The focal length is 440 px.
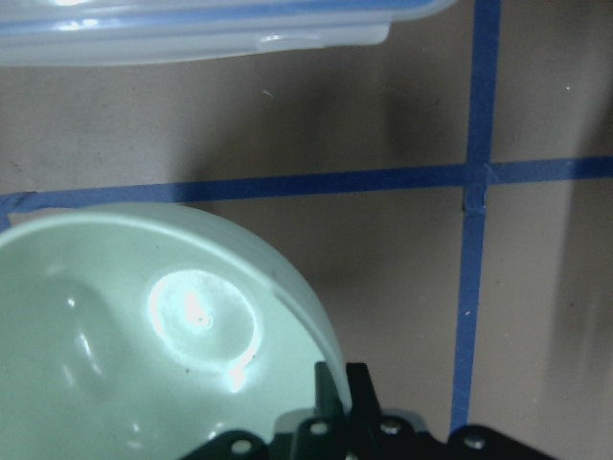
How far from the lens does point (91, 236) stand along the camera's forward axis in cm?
15.6

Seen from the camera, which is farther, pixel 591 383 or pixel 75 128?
pixel 591 383

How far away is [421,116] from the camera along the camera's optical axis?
18.9cm

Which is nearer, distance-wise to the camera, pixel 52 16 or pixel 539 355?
pixel 52 16

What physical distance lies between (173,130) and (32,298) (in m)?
0.089

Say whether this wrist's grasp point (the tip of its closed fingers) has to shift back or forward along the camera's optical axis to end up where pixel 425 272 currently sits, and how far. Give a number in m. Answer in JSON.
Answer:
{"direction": "forward", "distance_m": 0.060}

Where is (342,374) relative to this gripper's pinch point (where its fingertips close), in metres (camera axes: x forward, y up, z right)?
(-0.025, 0.015, -0.002)

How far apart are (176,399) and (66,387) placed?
46 millimetres

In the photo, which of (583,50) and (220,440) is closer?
(220,440)

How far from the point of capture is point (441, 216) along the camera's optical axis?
207 millimetres

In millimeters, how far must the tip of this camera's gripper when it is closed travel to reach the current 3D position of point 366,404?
34

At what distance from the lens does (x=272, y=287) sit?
131 mm

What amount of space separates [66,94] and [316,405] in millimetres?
171

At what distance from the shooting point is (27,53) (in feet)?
0.395

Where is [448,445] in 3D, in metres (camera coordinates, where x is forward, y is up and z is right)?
(0.105, -0.052, 0.032)

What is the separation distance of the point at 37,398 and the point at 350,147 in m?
0.162

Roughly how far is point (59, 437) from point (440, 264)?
0.181 m

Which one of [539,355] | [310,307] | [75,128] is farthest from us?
[539,355]

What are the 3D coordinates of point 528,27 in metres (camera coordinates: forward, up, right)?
(0.171, 0.077, 0.084)

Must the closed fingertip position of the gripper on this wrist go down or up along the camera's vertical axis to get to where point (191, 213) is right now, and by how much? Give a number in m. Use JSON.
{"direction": "up", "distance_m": 0.065}

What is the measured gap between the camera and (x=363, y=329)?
238 mm

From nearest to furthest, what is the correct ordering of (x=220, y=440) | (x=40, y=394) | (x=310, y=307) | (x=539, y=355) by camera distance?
(x=220, y=440) < (x=310, y=307) < (x=40, y=394) < (x=539, y=355)

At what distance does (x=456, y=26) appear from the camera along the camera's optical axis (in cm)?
17.3

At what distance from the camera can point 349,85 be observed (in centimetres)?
18.6

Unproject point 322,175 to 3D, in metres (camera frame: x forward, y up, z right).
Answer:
(0.203, 0.024, 0.005)

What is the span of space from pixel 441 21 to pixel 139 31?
11.6 cm

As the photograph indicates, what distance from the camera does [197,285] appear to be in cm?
19.3
